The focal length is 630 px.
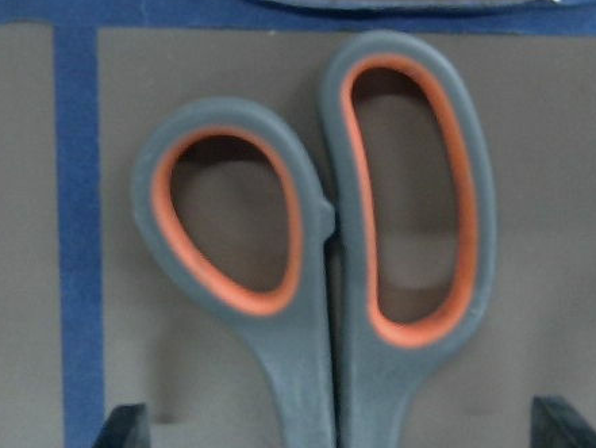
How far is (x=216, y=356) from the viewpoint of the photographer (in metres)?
0.153

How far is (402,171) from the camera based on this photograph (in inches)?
5.74

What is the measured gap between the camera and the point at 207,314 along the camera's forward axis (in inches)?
5.95

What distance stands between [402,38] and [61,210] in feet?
0.287

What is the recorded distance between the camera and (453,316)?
0.488 ft

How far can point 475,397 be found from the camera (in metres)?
0.156

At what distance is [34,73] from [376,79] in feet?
0.255

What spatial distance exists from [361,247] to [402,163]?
0.072ft

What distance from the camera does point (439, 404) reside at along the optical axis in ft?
0.513

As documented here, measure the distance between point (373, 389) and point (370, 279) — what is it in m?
0.025

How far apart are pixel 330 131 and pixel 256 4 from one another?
33 millimetres

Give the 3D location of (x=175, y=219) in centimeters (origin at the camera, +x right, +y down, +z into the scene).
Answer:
(-2.8, -0.1, 14.4)

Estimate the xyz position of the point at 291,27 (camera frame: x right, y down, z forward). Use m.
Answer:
(-0.002, -0.044, 0.139)

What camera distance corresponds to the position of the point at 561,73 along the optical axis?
143mm

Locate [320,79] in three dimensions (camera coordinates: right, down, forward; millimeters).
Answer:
(5, -33, 140)

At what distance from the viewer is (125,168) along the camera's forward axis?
5.69 inches

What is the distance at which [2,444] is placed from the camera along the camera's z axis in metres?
0.155

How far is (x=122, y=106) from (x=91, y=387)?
2.69 inches
